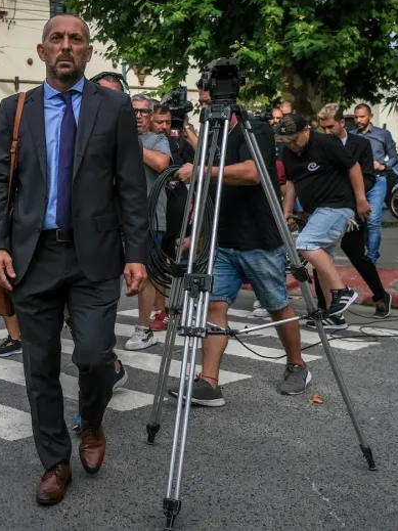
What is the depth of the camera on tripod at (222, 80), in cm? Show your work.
Edge pixels: (222, 58), (222, 101)
Actual size ≈ 20.8 cm
Size in the image = 101 - 58 = 43 px
Focal length ≈ 890 px
Distance from the camera = focal length × actual size / size in the image = 890 × 20.8 / 43 = 430.5 cm
